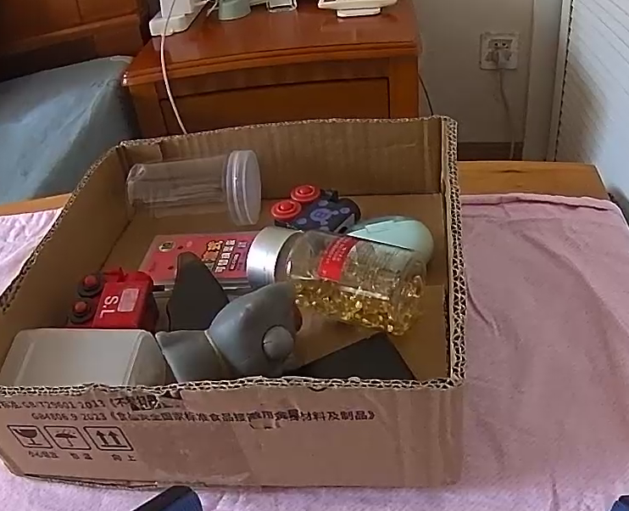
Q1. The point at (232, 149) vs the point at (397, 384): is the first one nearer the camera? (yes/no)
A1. no

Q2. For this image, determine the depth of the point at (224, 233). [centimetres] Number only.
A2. 42.7

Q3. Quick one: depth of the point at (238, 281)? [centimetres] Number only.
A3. 37.8

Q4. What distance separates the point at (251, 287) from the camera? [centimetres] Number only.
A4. 35.4

